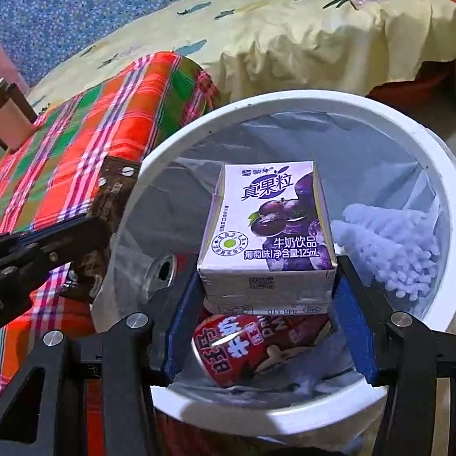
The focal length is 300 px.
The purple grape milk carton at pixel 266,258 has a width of 0.049m.
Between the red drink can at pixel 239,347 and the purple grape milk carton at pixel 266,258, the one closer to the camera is the purple grape milk carton.
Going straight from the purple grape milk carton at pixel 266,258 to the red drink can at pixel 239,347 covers 0.086m.
